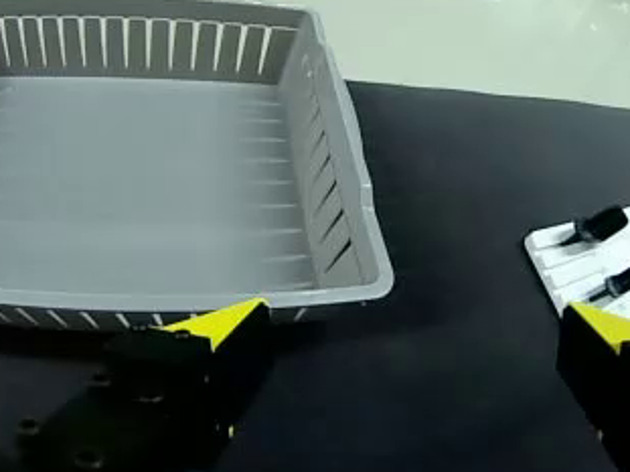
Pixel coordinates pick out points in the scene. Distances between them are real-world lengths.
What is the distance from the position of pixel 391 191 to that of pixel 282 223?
9.4cm

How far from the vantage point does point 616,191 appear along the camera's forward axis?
1.342 feet

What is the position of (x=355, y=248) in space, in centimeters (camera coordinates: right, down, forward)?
(2.3, 0.7, 24.5)

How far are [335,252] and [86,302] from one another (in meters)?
0.15

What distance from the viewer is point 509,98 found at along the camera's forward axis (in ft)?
1.49

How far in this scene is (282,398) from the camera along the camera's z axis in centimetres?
23.9

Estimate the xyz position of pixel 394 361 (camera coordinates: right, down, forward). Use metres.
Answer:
(0.047, 0.082, 0.264)

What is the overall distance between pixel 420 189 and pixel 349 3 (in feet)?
6.24

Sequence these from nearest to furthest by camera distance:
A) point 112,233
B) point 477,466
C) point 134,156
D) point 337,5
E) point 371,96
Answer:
point 477,466
point 112,233
point 134,156
point 371,96
point 337,5

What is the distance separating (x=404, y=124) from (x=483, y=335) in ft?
0.68

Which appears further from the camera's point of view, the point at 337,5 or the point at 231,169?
the point at 337,5

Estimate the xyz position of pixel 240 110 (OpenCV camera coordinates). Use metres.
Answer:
(-0.067, -0.102, 0.349)

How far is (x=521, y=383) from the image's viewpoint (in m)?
0.27

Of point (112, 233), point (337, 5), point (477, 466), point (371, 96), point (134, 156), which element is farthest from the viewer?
point (337, 5)

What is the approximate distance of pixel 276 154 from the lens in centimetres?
33.5

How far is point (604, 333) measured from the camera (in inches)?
3.19

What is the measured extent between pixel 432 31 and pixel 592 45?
146.3 centimetres

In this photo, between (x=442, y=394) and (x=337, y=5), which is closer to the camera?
(x=442, y=394)

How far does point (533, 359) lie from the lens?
0.915 feet

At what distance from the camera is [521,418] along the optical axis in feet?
0.83

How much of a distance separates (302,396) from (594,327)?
0.19 meters

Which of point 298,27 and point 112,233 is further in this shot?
point 298,27

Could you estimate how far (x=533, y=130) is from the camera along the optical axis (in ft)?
1.41
